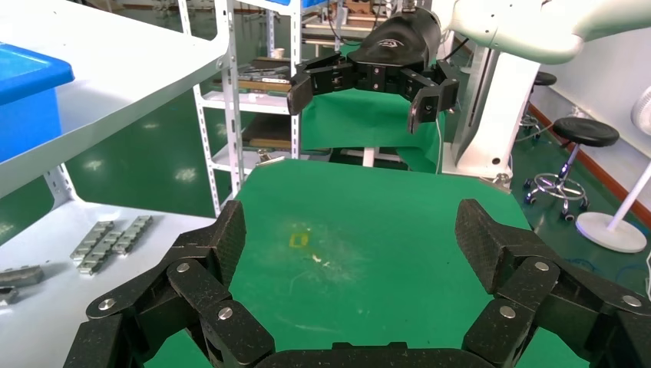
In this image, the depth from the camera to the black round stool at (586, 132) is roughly 6.2 ft.
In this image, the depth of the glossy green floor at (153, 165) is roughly 7.4 ft.
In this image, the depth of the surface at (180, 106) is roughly 10.3 ft.
